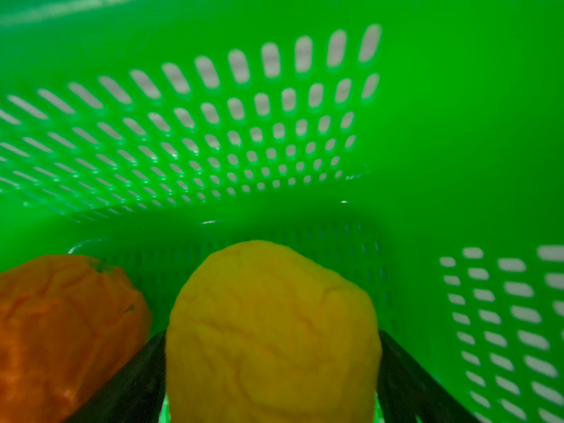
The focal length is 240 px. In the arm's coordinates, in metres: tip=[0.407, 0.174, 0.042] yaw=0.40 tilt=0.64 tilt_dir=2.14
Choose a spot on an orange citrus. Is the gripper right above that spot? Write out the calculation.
Orange citrus: pixel (34, 330)
Where the gripper would land: (269, 343)
Offset right in the picture ~ -0.068 m
Offset up in the picture ~ 0.012 m
Picture right, in the arm's axes = (cos(yaw), sin(yaw)) = (cos(0.40), sin(0.40)) = (0.921, 0.389)
Picture up, in the arm's axes = (-sin(yaw), cos(yaw)) = (-0.389, 0.921)
Move = offset right * picture right + offset up * picture up = -0.068 * (0.921, 0.389) + 0.012 * (-0.389, 0.921) = (-0.067, -0.015) m
New position = tip + move = (0.407, 0.174) + (-0.067, -0.015) = (0.340, 0.159) m
Length of the move = sqrt((-0.067)**2 + (-0.015)**2) = 0.069 m
Lined up (within 0.02 m)? 0.069 >= 0.02, so no
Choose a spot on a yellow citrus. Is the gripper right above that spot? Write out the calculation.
Yellow citrus: pixel (271, 322)
Where the gripper would land: (269, 343)
Offset right in the picture ~ 0.003 m
Offset up in the picture ~ 0.016 m
Picture right, in the arm's axes = (cos(yaw), sin(yaw)) = (cos(0.40), sin(0.40)) = (0.921, 0.389)
Picture up, in the arm's axes = (-sin(yaw), cos(yaw)) = (-0.389, 0.921)
Move = offset right * picture right + offset up * picture up = 0.003 * (0.921, 0.389) + 0.016 * (-0.389, 0.921) = (-0.003, 0.016) m
New position = tip + move = (0.407, 0.174) + (-0.003, 0.016) = (0.404, 0.190) m
Length of the move = sqrt((-0.003)**2 + 0.016**2) = 0.016 m
Lined up (within 0.02 m)? 0.016 < 0.02, so yes
